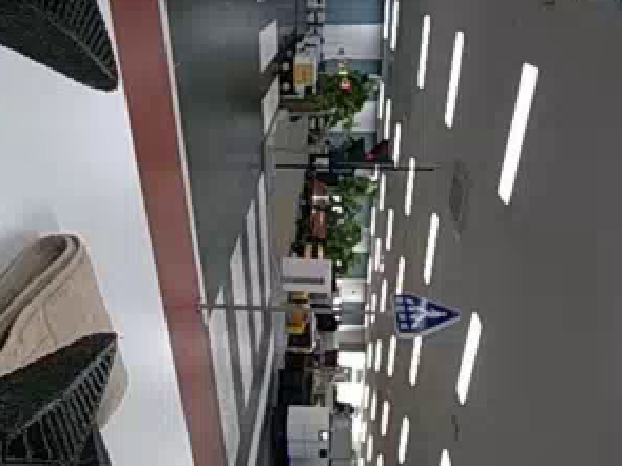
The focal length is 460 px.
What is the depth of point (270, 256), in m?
7.239
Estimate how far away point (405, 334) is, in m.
3.236
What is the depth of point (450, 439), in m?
5.872
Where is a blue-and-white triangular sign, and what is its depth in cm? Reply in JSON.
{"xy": [424, 317], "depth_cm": 336.6}
